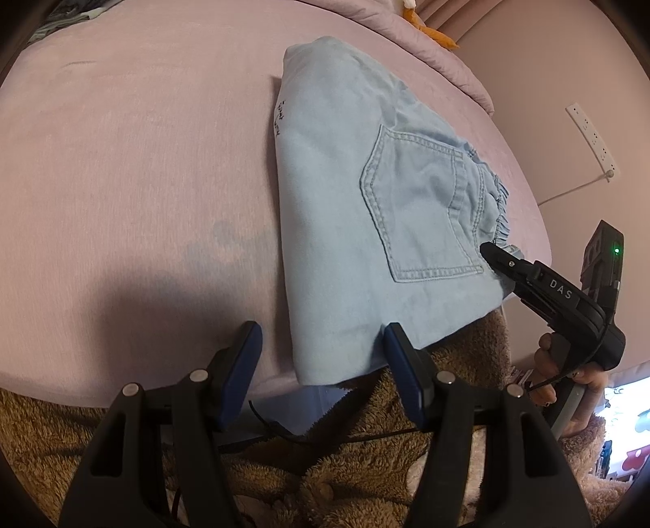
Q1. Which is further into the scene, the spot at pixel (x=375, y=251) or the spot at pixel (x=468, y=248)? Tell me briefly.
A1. That's the spot at pixel (x=468, y=248).

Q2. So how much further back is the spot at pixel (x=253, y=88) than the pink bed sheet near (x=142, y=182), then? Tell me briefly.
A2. Around 56mm, I think.

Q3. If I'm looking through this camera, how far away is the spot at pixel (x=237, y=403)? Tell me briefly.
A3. 72mm from the camera.

